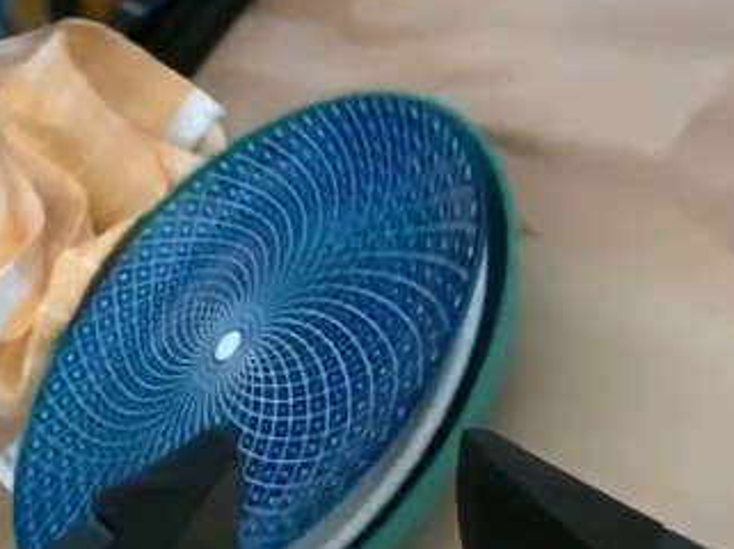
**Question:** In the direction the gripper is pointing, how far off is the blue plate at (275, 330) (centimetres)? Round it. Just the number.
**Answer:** 18

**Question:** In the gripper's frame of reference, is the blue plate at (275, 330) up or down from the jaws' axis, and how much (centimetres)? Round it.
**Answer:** down 4

